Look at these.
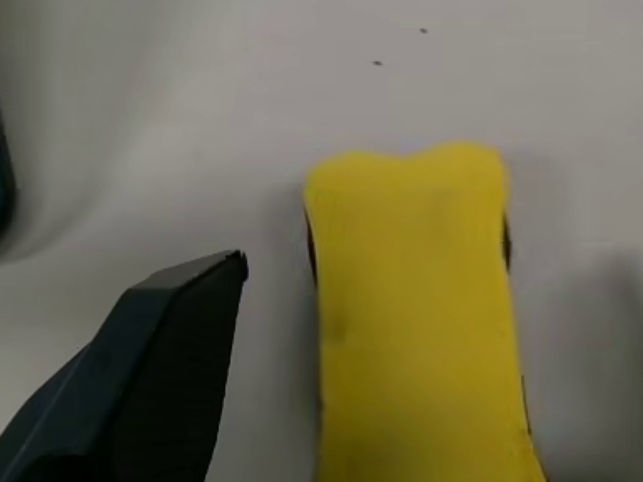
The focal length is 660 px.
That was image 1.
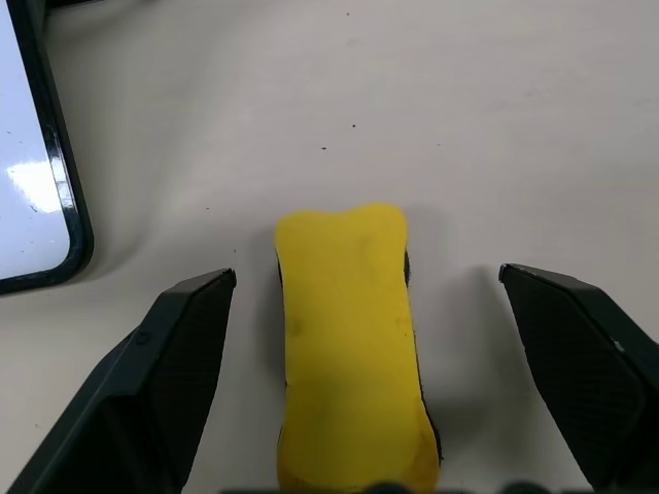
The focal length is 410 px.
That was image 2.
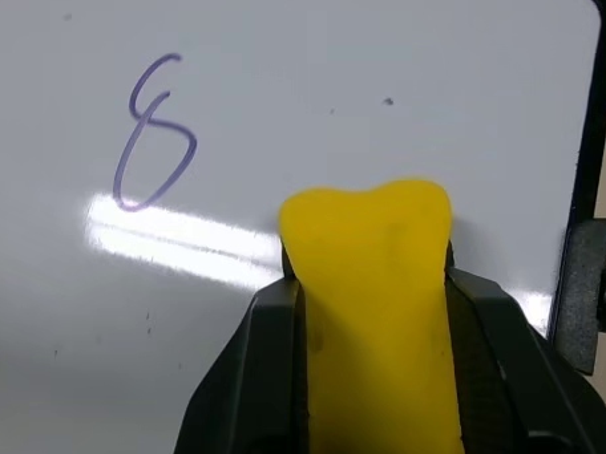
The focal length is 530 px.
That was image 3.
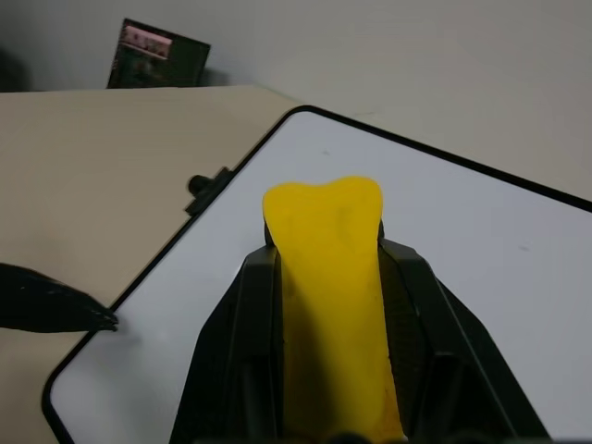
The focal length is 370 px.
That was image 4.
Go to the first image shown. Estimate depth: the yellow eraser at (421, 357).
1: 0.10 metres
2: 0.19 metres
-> 1: 0.10 metres
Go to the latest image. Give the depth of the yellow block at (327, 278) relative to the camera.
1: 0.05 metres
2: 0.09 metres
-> 2: 0.09 metres
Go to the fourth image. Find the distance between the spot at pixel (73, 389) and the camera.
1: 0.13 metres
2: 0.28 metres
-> 1: 0.13 metres
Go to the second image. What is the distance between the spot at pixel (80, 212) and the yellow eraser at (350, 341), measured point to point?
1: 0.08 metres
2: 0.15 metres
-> 1: 0.08 metres
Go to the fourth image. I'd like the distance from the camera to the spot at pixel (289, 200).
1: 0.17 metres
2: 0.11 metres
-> 2: 0.11 metres
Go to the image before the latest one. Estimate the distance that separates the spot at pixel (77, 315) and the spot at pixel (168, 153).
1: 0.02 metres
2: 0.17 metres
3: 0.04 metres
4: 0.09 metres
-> 3: 0.04 metres
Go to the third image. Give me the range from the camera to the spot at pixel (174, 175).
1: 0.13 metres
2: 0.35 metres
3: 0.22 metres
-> 1: 0.13 metres
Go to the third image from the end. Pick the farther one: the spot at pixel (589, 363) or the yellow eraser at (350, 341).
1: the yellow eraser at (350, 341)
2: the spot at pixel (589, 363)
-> 1: the yellow eraser at (350, 341)
